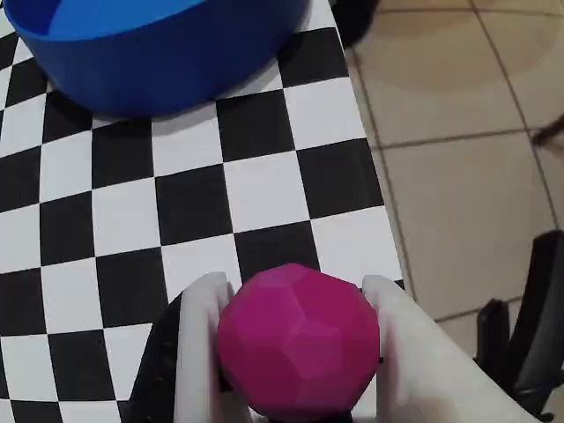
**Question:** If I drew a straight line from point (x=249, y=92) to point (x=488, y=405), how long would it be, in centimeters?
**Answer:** Approximately 10.9 cm.

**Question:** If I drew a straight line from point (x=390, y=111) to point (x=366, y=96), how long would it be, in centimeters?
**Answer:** Approximately 5.9 cm.

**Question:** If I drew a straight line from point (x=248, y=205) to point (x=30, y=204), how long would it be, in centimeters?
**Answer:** Approximately 7.1 cm.

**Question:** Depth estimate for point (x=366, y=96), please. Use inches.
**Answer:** About 38.0 in.

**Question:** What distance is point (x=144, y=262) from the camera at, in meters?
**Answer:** 0.122 m, roughly.

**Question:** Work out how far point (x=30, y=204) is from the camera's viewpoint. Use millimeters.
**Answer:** Estimated at 125 mm.

